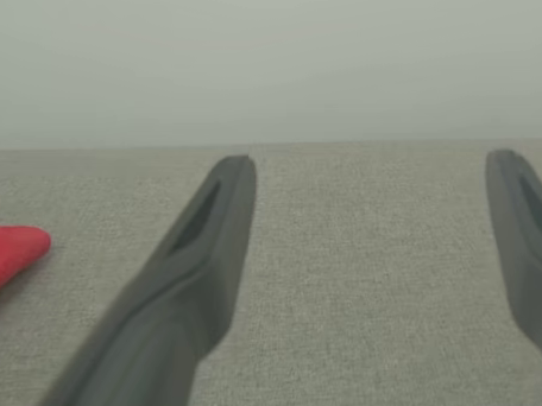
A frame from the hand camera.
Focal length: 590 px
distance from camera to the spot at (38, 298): 33.0 cm
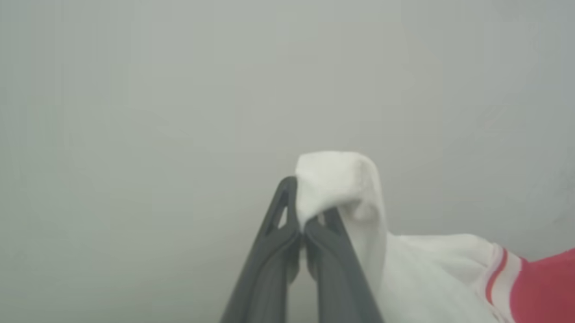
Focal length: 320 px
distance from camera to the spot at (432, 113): 50.4 cm
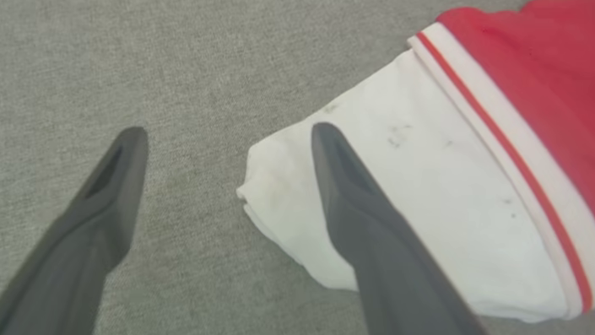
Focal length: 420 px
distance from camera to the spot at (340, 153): 9.3 cm
